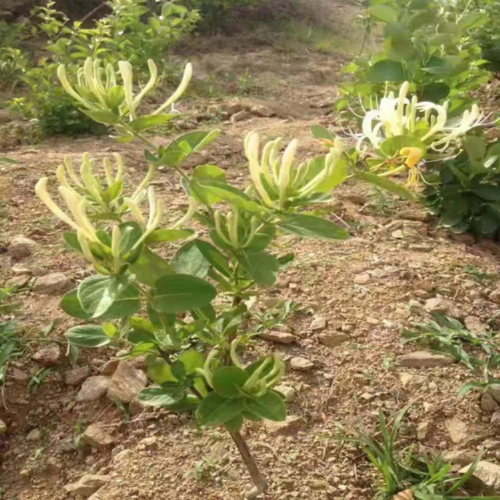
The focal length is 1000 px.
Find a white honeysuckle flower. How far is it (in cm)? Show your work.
Position in the image: (109, 80)
Edge pixels: (61, 83), (184, 89)
Size in the image = √((184 − 61)² + (89 − 83)²) = 123 px
True size ≈ 8.8 cm
Distance from the camera = focal length × true size / size in the image = 1000 × 8.8 / 123 = 71.5 cm
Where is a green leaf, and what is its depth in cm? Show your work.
Position in the image: (311, 227)
Edge pixels: (281, 220), (348, 235)
Size in the image = √((348 − 281)² + (235 − 220)²) = 69 px
True size ≈ 4.7 cm
Distance from the camera = focal length × true size / size in the image = 1000 × 4.7 / 69 = 68.1 cm
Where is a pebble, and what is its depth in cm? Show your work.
Position in the image: (52, 284)
Edge pixels: (33, 287), (71, 283)
Size in the image = √((71 − 33)² + (287 − 283)²) = 38 px
True size ≈ 4.7 cm
Distance from the camera = focal length × true size / size in the image = 1000 × 4.7 / 38 = 123.7 cm
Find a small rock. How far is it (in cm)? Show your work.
Position in the image: (424, 360)
Edge pixels: (397, 359), (453, 360)
Size in the image = √((453 − 397)² + (360 − 359)²) = 56 px
True size ≈ 5.9 cm
Distance from the camera = focal length × true size / size in the image = 1000 × 5.9 / 56 = 105.4 cm
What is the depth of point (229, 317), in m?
0.77
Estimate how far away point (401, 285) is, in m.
1.23
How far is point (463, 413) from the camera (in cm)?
100.8
